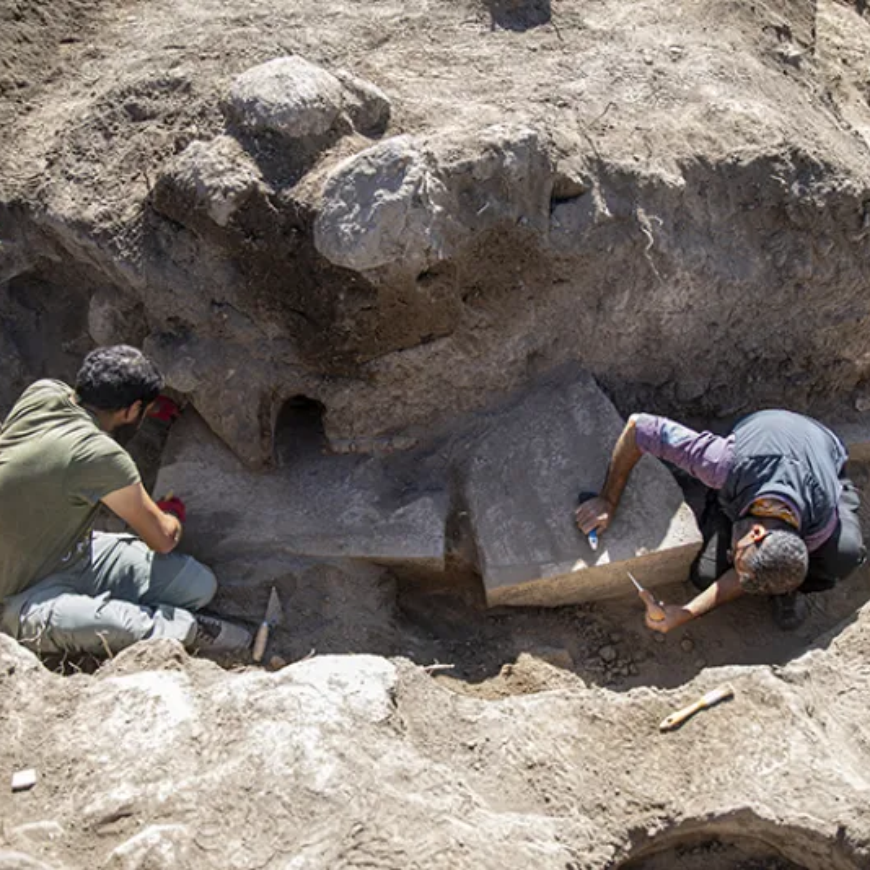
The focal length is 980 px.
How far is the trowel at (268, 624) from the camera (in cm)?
337.7
